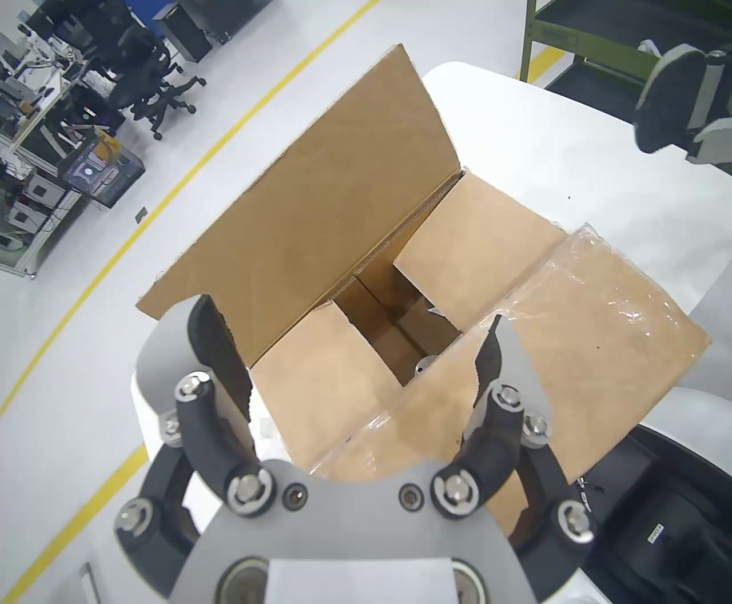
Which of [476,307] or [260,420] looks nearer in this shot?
[476,307]

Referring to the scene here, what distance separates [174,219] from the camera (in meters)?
1.825

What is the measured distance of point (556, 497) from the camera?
0.222ft

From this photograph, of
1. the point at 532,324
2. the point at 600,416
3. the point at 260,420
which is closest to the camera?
the point at 600,416

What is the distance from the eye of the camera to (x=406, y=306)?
404 mm

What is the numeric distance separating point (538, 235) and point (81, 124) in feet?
14.321

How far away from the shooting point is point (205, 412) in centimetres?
7.2

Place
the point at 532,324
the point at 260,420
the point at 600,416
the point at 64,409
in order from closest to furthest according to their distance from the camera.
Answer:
the point at 600,416 → the point at 532,324 → the point at 260,420 → the point at 64,409

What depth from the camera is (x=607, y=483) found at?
1.697ft

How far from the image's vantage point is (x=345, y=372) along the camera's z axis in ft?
0.819

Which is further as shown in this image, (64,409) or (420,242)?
(64,409)

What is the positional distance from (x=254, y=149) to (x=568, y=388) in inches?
82.02

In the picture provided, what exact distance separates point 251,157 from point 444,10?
156.1 cm

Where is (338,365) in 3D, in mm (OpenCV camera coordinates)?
(-16, 56, 254)

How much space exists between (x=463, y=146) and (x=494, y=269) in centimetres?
34.1

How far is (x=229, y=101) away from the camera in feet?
6.907

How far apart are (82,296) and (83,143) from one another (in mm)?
1178

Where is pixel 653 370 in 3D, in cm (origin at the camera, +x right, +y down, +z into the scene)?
(19.8, 4.4, 16.7)

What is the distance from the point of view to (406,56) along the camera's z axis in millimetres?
212

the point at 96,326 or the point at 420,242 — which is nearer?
the point at 420,242

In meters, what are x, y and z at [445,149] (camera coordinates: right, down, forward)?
(0.086, -0.150, 0.260)

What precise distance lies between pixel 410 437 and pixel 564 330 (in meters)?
0.142

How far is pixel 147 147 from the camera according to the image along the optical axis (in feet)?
7.737
